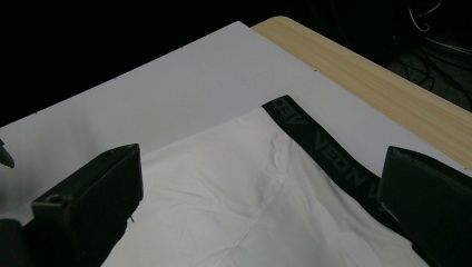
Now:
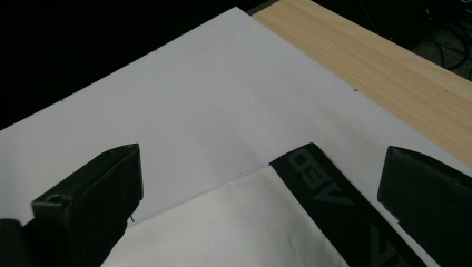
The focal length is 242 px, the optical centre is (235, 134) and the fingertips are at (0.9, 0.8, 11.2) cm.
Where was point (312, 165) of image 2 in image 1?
[286, 106]
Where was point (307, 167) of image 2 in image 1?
[283, 107]
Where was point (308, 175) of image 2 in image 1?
[284, 111]
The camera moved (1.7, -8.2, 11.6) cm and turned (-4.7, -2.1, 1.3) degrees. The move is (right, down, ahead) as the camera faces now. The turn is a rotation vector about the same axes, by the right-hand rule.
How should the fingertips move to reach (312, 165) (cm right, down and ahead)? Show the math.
In image 1: (286, 106)
Lens distortion: small
Corrected for the turn = (286, 106) rotated by (4.7, 2.1, -1.3) degrees = (295, 84)
Shift in y = 84 - 165 = -81 px
Pixels from centre = 84 - 134 = -50 px
Depth = (focal length * move down - pixels from centre * move ahead) / shift = (242 * (-8.2) - (-50) * 11.6) / (-81) = (-1984.4 - (-580)) / (-81) = -1404.4 / (-81) = 17.3 cm
Right of the camera = (x - centre x) * depth / focal length = (312 - 235) * 17.3 / 242 = 5.5 cm
Down from the camera = (y - centre y) * depth / focal length = (165 - 134) * 17.3 / 242 = 2.2 cm
Offset = (right, down, depth) - fingertips = (5.5, 2.2, 17.3) - (0.9, 0.8, 11.2) = (4.6, 1.4, 6.1) cm
If I closed now, would that point be between the fingertips? no
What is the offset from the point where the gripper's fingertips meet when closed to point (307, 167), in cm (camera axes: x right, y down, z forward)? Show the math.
In image 1: (283, 107)
Lens distortion: small
Corrected for the turn = (283, 107) rotated by (4.7, 2.1, -1.3) degrees = (292, 85)
Shift in y = 85 - 167 = -82 px
Pixels from centre = 85 - 134 = -49 px
Depth = (focal length * move down - pixels from centre * move ahead) / shift = (242 * (-8.2) - (-49) * 11.6) / (-82) = (-1984.4 - (-568.4)) / (-82) = -1416 / (-82) = 17.3 cm
Right of the camera = (x - centre x) * depth / focal length = (307 - 235) * 17.3 / 242 = 5.1 cm
Down from the camera = (y - centre y) * depth / focal length = (167 - 134) * 17.3 / 242 = 2.4 cm
Offset = (right, down, depth) - fingertips = (5.1, 2.4, 17.3) - (0.9, 0.8, 11.2) = (4.2, 1.6, 6.1) cm
If I closed now, would that point be between the fingertips? no
